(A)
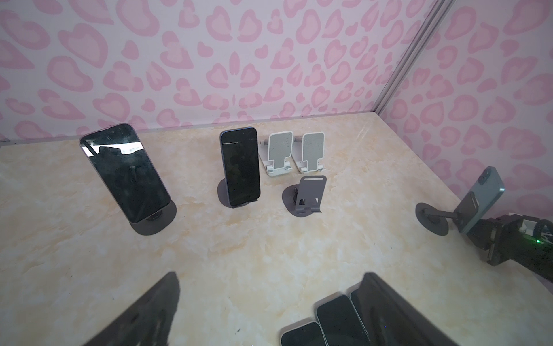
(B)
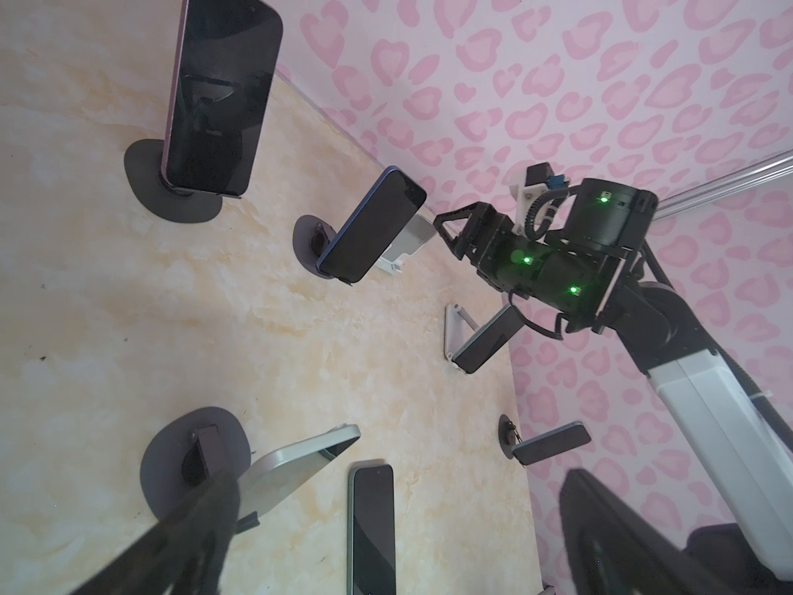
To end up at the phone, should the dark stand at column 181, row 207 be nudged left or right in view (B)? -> Right
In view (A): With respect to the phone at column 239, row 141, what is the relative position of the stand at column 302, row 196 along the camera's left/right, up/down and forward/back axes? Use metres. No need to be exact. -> 0.12 metres right / 0.10 metres down / 0.05 metres forward
